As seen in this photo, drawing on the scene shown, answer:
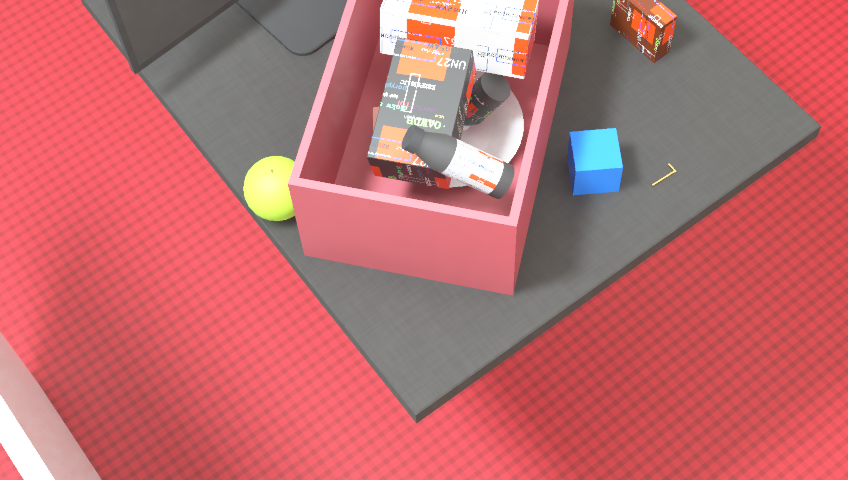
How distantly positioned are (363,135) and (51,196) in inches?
49.20

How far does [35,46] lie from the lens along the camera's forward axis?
9.755ft

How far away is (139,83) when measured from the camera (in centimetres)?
291.7

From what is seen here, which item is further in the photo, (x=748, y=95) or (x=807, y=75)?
(x=807, y=75)

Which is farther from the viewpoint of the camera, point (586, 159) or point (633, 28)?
point (633, 28)

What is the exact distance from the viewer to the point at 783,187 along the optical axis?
8.989 feet

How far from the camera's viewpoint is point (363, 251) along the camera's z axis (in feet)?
5.319

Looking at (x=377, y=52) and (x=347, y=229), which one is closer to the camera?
(x=347, y=229)

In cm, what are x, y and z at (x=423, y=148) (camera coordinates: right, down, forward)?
(-0.1, -10.1, 150.8)

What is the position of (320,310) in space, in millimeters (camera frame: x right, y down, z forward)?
(-201, 137, 2644)

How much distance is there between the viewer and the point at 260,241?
107.15 inches

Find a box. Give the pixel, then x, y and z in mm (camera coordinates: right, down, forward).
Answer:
(466, 28), at (51, -252, 1619)

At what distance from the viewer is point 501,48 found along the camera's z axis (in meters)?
1.631

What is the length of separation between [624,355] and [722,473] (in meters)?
0.284

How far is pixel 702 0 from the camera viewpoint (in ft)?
9.749

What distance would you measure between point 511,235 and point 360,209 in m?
0.173

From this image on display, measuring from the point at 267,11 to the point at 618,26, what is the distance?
1.544 ft

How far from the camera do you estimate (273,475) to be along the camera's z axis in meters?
2.487
